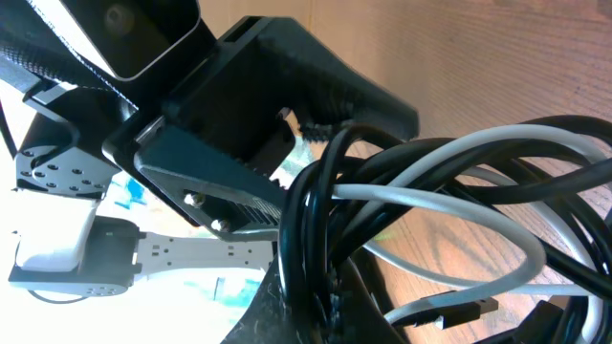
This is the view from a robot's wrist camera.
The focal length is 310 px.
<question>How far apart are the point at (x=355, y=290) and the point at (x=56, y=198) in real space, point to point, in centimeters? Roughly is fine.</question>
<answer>27 centimeters</answer>
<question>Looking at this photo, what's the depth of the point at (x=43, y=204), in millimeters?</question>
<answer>245 millimeters</answer>
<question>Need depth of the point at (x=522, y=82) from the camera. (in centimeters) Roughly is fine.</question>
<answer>22 centimeters</answer>
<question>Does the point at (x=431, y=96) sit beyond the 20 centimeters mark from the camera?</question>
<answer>yep</answer>
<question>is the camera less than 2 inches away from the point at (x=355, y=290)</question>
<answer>nope</answer>
